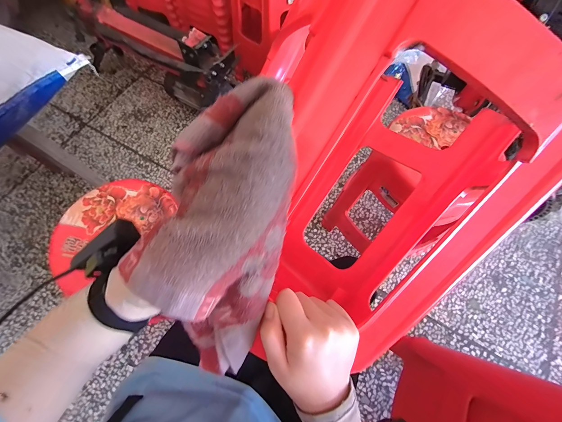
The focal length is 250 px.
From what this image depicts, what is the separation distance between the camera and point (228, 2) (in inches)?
48.28

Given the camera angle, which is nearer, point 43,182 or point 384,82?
point 384,82

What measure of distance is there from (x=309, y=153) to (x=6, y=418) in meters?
0.326

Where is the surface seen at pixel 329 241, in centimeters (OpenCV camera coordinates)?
(21.8, 13.7, 112.9)

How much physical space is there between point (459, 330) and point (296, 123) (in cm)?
116.6

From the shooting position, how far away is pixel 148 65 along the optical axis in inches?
62.27

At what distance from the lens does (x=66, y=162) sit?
977mm

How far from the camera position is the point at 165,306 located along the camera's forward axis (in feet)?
0.662

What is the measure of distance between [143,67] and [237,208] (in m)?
1.833

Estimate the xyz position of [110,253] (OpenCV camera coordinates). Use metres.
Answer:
(-0.171, 0.043, 0.254)

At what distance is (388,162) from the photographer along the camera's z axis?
688mm

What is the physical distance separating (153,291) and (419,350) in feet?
2.614

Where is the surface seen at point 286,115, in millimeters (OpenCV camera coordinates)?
(4, -77, 203)

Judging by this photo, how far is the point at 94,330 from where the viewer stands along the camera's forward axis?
24.4cm

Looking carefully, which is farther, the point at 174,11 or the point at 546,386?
the point at 174,11

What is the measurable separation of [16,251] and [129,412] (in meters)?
1.148

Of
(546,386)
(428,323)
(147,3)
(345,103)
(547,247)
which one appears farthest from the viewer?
(147,3)

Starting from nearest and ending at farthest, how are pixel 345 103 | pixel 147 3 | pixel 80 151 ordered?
pixel 345 103 → pixel 80 151 → pixel 147 3

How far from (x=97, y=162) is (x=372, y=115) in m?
1.312

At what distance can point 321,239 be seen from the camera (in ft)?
3.719

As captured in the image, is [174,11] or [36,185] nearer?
[36,185]

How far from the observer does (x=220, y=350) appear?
0.252 meters

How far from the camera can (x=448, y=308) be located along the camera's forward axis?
1.026m
